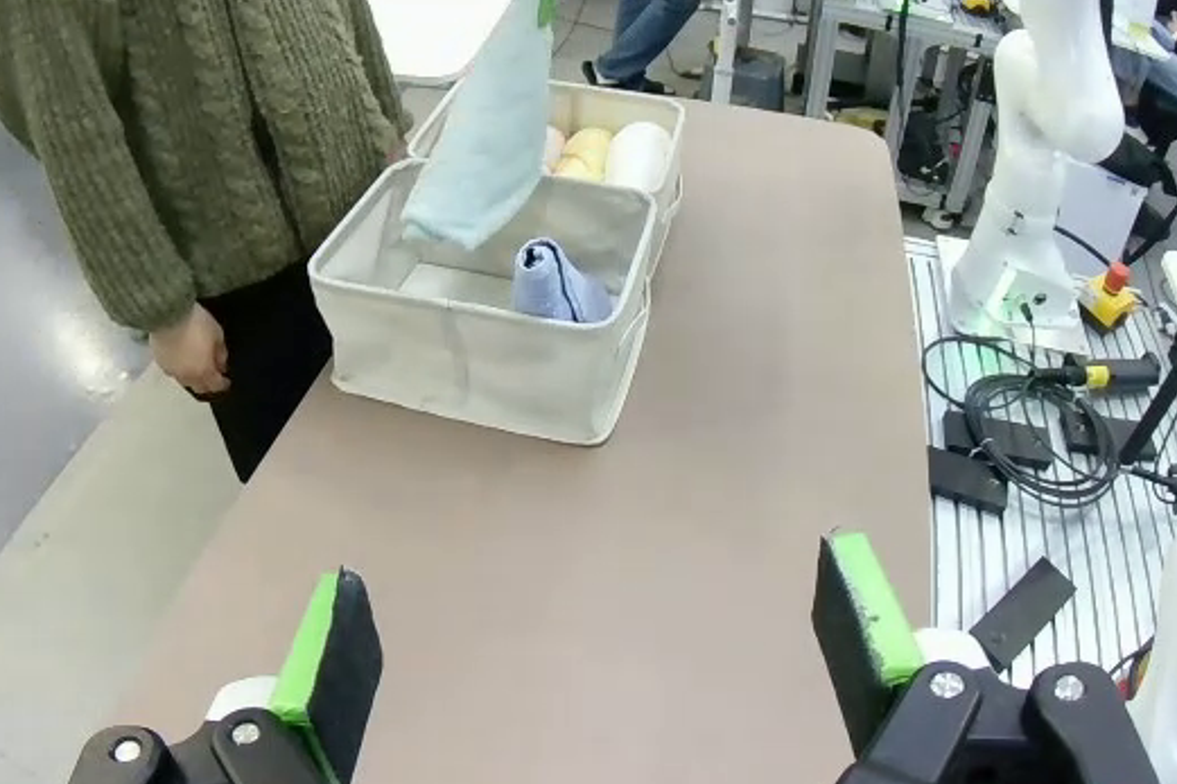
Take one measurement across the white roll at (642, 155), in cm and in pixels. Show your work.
Physical size ~ 7.0 cm
Opposite edges: (611, 148), (668, 162)
Size in pixels = sqrt((668 - 611)**2 + (162 - 148)**2) = 59 px
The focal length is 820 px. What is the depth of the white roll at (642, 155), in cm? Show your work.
Depth = focal length * physical size / size in pixels = 820 * 7.0 / 59 = 97.3 cm
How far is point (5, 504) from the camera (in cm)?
176.1
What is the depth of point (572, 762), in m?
0.511
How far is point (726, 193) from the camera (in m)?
1.034
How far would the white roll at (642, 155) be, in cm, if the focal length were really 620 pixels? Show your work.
Depth = focal length * physical size / size in pixels = 620 * 7.0 / 59 = 73.6 cm
